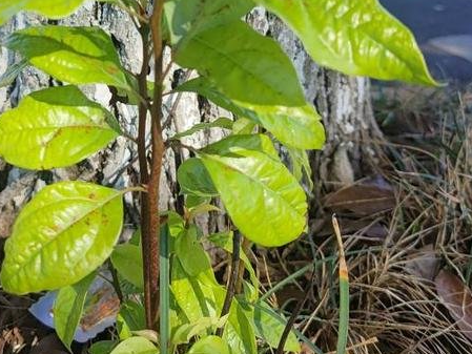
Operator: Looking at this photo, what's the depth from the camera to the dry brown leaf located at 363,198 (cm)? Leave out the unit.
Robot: 94.5
